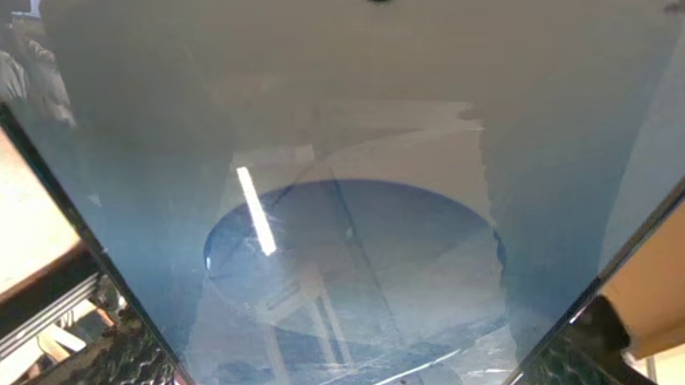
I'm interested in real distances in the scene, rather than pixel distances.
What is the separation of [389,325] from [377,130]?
4.1 centimetres

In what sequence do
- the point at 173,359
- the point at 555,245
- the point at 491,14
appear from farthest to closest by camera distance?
the point at 173,359, the point at 555,245, the point at 491,14

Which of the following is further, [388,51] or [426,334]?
[426,334]

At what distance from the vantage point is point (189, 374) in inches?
3.62

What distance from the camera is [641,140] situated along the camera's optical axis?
0.054 metres

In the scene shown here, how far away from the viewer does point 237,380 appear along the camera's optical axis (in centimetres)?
9.2

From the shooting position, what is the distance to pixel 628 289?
2.720 feet

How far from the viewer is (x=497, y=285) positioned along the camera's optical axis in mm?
74

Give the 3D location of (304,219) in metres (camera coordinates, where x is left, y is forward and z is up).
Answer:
(0.005, 0.066, -0.004)

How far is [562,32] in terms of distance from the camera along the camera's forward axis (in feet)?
0.154

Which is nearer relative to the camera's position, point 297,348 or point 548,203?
point 548,203

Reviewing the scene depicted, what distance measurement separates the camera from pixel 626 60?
0.158 feet

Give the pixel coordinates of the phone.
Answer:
(370, 191)

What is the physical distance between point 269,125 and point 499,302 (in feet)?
0.165

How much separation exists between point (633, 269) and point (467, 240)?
91.7cm

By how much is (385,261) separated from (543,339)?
1.47 inches

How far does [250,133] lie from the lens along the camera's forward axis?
0.056 m

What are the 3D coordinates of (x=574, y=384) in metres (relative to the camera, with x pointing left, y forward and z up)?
(-0.038, 0.071, -0.031)
